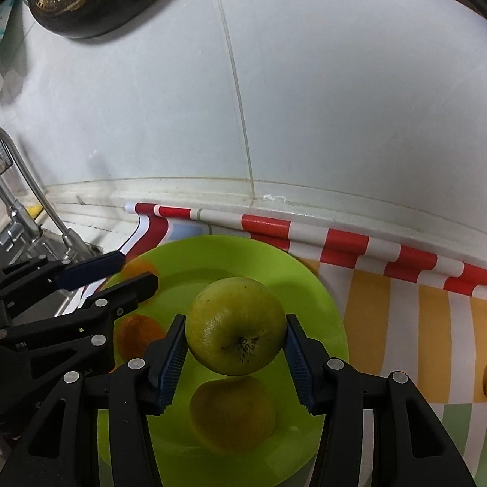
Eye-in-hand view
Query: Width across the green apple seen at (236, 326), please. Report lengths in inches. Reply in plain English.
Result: Width-wise, the green apple seen at (236, 326) comes in at 1.9 inches.
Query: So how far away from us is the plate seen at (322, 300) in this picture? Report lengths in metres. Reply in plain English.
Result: Looking through the camera, the plate seen at (322, 300) is about 0.157 metres away.
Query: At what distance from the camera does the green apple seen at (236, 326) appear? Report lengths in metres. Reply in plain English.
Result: In camera coordinates, the green apple seen at (236, 326) has a depth of 0.094 metres.
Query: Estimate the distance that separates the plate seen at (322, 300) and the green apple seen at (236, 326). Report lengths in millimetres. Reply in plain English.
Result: The actual distance between the plate seen at (322, 300) and the green apple seen at (236, 326) is close to 89 millimetres.
